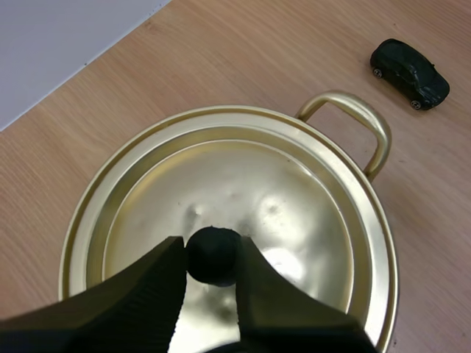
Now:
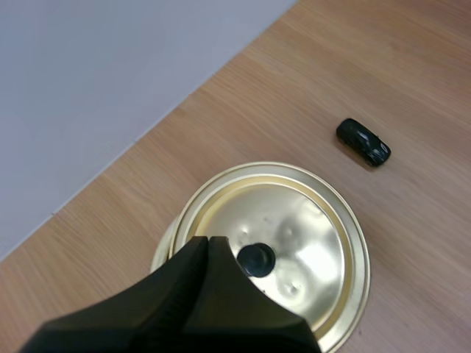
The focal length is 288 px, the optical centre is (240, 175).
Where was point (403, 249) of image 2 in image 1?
[461, 226]
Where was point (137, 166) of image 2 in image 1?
[87, 98]
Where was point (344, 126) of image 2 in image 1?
[384, 51]
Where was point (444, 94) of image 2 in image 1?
out of view
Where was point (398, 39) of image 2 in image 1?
out of view
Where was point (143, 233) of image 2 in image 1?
hidden
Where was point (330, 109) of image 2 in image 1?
[362, 31]
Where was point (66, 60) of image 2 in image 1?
out of view
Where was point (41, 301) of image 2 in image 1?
out of view
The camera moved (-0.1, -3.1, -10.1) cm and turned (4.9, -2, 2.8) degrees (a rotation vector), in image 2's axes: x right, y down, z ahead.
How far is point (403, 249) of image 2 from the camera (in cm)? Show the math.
In image 1: (461, 226)
Lens distortion: small
Corrected for the turn = (461, 226) rotated by (-4.9, 2, -2.8) degrees = (485, 242)
Disparity in x = 485 − 403 = 82 px
Pixels from centre = 485 − 240 = 245 px
Depth = (focal length × move right − pixels from centre × move ahead) / disparity = (288 × (-0.1) − 245 × (-10.1)) / 82 = (-28.8 − (-2474.5)) / 82 = 2445.7 / 82 = 29.8 cm
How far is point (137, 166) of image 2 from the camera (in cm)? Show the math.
In image 1: (87, 98)
Lens distortion: small
Corrected for the turn = (87, 98) rotated by (-4.9, 2, -2.8) degrees = (99, 132)
Disparity in x = 99 − 137 = -38 px
Pixels from centre = 99 − 240 = -141 px
Depth = (focal length × move right − pixels from centre × move ahead) / disparity = (288 × (-0.1) − (-141) × (-10.1)) / (-38) = (-28.8 − 1424.1) / (-38) = -1452.9 / (-38) = 38.2 cm
